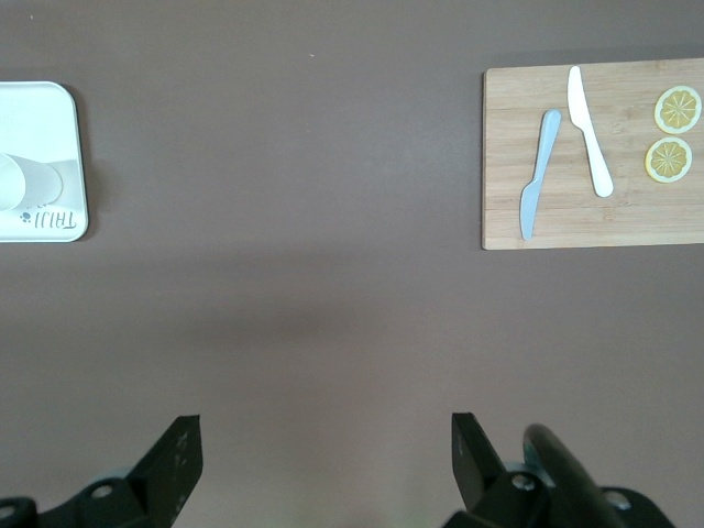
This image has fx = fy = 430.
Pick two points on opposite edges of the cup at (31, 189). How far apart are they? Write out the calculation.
Physical size ≈ 6.4 cm
Edges: (31, 161), (31, 207)
Apparent size = 207 − 161 = 46 px
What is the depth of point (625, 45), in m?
0.550
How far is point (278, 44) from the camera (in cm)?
56.7
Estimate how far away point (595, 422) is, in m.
0.638
